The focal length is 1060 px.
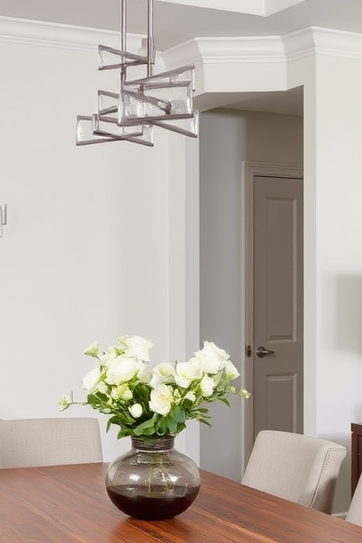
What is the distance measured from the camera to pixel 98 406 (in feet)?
8.70

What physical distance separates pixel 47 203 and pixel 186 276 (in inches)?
32.0

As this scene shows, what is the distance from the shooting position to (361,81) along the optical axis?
5.33 meters

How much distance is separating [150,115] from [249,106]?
354 cm

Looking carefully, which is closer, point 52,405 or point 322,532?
point 322,532

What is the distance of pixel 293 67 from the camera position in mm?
5368

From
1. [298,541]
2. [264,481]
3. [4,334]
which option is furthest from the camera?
[4,334]

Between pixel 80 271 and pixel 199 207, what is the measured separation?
4.51ft

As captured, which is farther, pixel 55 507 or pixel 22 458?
pixel 22 458

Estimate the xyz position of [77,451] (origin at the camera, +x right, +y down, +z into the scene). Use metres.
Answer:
(-0.39, 0.68, 3.96)

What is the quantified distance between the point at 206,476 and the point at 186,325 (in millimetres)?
2135

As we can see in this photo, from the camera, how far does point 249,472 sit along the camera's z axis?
3.54 meters

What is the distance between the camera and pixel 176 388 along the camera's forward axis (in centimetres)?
260

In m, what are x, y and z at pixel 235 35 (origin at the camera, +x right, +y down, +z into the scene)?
(0.26, -1.13, 5.26)

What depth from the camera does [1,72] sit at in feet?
17.0

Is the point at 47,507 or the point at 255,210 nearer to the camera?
the point at 47,507

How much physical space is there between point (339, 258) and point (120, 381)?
2825 mm

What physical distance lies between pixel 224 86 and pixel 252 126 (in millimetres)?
1380

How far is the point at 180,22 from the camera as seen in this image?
5020 millimetres

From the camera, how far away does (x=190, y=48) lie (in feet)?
17.8

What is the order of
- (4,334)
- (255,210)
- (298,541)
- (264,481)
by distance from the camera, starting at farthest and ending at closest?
1. (255,210)
2. (4,334)
3. (264,481)
4. (298,541)

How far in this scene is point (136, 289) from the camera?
18.1 ft

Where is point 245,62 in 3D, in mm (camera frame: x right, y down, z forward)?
(319, -1028, 5382)
